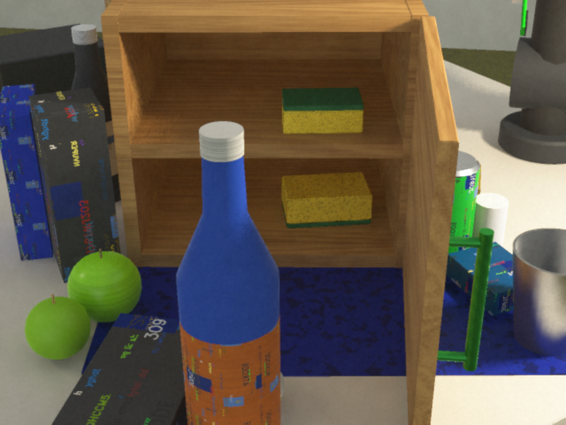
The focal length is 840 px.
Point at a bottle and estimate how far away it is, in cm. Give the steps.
Position in the image: (228, 297)
Edges: (177, 274), (278, 272)
Size in the image = sqrt((278 - 177)^2 + (274 - 272)^2) = 101 px
Real size: about 7.3 cm
Distance from the camera = focal length * real size / size in the image = 840 * 7.3 / 101 = 60.7 cm
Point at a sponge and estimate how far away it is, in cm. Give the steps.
Position in the image: (322, 111)
Edges: (282, 111), (362, 110)
Size in the image = sqrt((362 - 282)^2 + (111 - 110)^2) = 80 px
Real size: about 8.8 cm
Distance from the camera = focal length * real size / size in the image = 840 * 8.8 / 80 = 92.4 cm
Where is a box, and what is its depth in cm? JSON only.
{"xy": [75, 174], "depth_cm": 89.4}
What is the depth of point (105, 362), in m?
0.727
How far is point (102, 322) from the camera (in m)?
0.880
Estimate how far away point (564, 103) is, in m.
1.182
